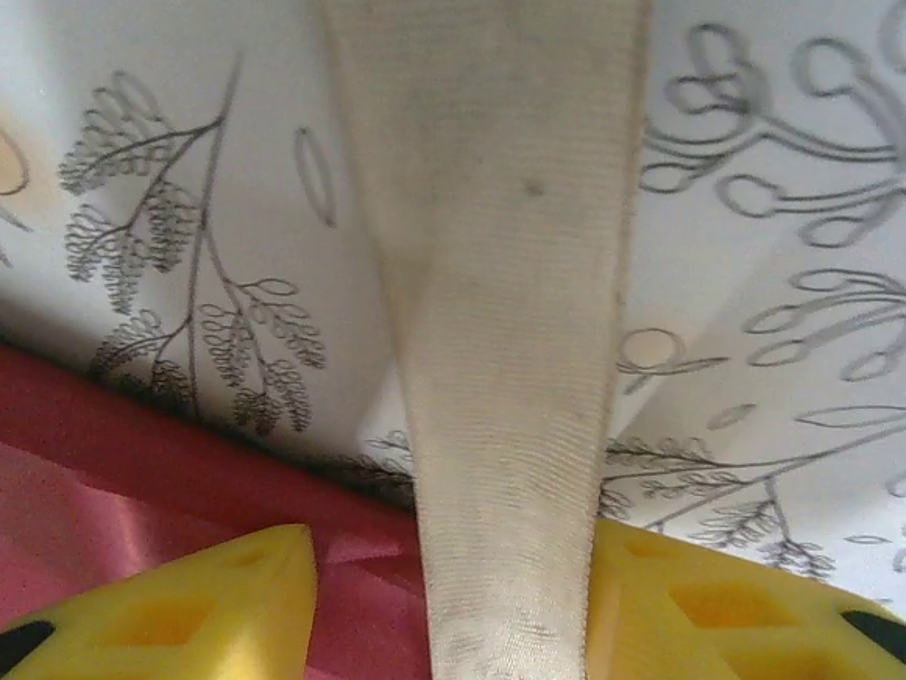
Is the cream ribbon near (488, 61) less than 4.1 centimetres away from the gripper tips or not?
No.
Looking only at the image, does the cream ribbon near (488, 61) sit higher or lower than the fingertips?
Higher.
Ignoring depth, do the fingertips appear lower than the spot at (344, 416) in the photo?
Yes.
